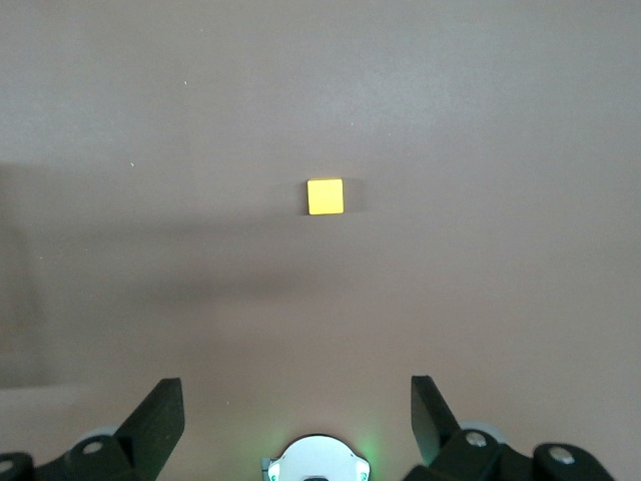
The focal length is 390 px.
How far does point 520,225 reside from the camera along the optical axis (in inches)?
24.19

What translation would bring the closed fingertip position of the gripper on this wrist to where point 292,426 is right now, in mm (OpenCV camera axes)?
(-44, 279, 544)

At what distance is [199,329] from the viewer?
0.67 metres

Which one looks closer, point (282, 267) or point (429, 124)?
point (429, 124)

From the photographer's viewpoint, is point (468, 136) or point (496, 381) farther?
point (496, 381)

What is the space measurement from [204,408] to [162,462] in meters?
0.64

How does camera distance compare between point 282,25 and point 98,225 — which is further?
point 98,225

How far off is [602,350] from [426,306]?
1.047ft

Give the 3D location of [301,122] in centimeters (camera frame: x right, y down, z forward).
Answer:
(-3.2, -18.0, 58.4)

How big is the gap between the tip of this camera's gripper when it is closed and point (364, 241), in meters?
0.47

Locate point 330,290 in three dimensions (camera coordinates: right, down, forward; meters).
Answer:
(0.012, 0.080, 0.645)

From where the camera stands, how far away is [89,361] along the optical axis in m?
0.68

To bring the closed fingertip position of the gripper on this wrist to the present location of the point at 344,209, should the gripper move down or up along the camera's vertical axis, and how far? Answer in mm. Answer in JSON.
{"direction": "up", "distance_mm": 110}

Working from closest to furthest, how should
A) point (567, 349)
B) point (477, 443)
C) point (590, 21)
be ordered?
1. point (477, 443)
2. point (590, 21)
3. point (567, 349)

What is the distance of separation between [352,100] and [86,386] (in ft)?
2.23

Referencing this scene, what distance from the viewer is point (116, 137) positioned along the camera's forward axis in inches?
23.36

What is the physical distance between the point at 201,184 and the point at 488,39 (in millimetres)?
476

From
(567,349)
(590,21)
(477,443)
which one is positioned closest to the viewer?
(477,443)

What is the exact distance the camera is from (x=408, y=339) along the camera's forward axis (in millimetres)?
663

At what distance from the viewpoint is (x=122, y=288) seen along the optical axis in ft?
2.13

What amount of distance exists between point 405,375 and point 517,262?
10.62 inches

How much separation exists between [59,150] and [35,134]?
0.04 meters

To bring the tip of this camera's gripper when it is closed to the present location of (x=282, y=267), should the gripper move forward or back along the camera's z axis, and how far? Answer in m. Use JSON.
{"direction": "forward", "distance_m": 0.473}

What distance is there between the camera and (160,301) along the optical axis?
2.147ft

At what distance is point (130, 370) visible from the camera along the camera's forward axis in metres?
0.69

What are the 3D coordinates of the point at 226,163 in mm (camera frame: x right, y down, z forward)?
(-149, -121, 600)

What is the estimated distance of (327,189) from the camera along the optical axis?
1.853 ft
